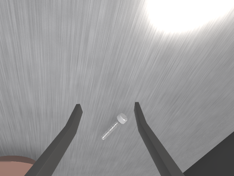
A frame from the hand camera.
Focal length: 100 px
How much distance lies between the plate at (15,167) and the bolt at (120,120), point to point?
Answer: around 24.5 centimeters
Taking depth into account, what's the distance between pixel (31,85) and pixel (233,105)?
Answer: around 45.8 centimeters
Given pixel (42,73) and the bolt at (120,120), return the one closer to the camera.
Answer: pixel (42,73)
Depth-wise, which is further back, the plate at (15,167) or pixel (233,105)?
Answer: pixel (233,105)
